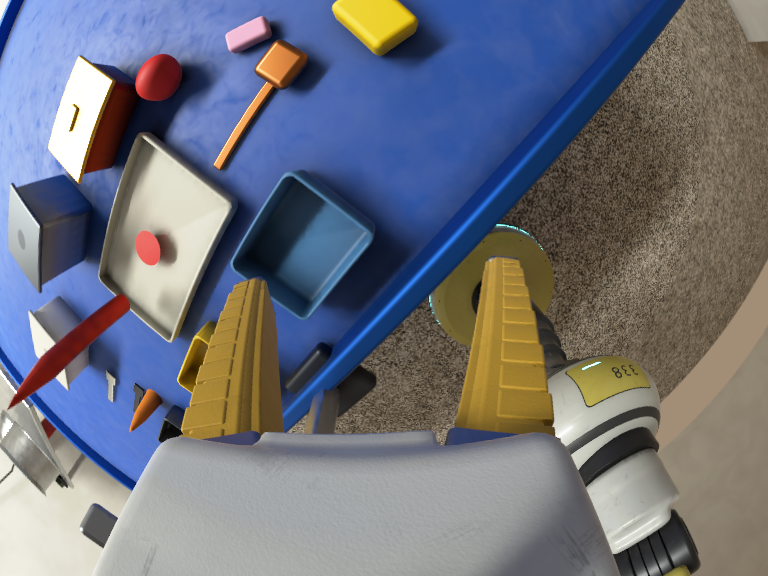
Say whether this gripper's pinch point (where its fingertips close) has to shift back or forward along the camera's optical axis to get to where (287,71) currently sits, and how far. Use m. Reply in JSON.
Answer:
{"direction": "forward", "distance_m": 0.069}

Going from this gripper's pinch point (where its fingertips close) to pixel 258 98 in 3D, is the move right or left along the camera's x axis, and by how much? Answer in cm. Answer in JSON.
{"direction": "left", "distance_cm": 13.0}

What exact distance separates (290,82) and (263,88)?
0.036 metres

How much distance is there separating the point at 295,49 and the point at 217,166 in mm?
157

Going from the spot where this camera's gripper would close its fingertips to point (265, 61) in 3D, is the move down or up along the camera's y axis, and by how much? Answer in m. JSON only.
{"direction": "up", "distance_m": 0.231}

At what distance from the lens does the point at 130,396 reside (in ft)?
1.593

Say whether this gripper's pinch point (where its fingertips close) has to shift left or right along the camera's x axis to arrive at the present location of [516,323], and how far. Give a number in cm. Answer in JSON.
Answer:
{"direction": "right", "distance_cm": 5.0}

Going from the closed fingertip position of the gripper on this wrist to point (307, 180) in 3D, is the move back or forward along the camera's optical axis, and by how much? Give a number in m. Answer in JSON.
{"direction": "forward", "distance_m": 0.104}

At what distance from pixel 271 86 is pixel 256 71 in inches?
0.98

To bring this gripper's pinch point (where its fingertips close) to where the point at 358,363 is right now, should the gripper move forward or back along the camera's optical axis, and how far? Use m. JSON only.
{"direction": "forward", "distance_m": 0.189}

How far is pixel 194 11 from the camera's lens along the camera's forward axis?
8.11 inches

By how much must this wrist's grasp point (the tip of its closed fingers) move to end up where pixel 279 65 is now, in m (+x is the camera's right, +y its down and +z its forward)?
(-0.100, -0.224, 0.065)

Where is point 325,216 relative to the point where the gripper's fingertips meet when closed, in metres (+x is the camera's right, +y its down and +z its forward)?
(-0.059, -0.079, 0.154)

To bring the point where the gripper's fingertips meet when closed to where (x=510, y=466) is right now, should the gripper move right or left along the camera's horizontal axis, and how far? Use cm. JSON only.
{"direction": "right", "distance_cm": 2.5}

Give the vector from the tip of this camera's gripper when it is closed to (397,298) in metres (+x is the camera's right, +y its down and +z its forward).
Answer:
(0.019, 0.011, 0.151)

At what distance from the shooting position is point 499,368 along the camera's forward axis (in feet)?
0.251

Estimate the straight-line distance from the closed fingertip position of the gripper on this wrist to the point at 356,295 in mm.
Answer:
201

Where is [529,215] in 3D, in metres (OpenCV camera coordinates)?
(0.598, -0.298, 1.121)

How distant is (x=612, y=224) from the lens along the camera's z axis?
3.658ft

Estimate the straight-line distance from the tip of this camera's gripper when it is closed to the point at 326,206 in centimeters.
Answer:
18.3
